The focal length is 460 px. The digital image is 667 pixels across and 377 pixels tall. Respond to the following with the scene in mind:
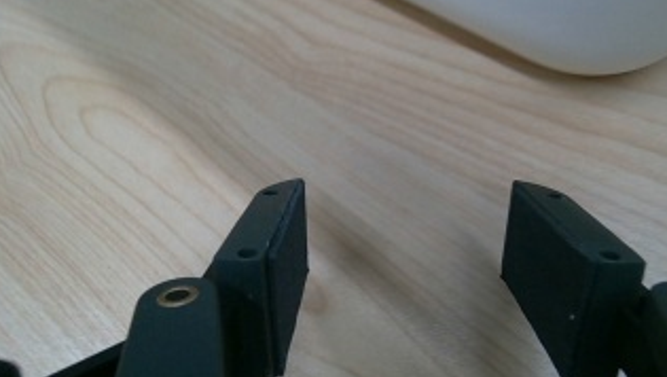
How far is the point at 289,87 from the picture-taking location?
0.479 ft

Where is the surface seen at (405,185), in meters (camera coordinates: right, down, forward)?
(0.020, -0.001, 0.123)

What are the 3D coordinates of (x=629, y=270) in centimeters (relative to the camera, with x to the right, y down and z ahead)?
(4.3, 1.2, 6.3)

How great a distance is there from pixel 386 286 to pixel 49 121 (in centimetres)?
12.0

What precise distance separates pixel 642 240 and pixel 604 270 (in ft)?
0.18

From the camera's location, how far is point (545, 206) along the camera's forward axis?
0.08m

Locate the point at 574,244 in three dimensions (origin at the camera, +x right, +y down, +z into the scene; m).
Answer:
(0.038, 0.009, 0.069)

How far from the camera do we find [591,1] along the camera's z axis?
0.10 meters

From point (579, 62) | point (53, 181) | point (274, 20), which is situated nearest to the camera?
point (579, 62)

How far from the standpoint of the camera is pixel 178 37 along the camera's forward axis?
0.17m

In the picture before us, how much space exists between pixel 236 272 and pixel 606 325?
5.7cm

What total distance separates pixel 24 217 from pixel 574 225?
0.14 metres

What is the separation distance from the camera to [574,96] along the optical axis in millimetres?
129

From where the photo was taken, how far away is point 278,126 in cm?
13.9

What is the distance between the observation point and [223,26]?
16.4 cm

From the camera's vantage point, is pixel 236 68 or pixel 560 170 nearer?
pixel 560 170

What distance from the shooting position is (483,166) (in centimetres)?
12.2

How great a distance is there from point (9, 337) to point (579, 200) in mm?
147

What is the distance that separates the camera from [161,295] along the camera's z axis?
0.220 ft

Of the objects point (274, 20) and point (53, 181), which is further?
point (274, 20)

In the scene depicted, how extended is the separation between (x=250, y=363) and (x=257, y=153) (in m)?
0.07

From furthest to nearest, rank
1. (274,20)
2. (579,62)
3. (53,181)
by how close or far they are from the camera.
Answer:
1. (274,20)
2. (53,181)
3. (579,62)

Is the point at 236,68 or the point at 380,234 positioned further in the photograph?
the point at 236,68
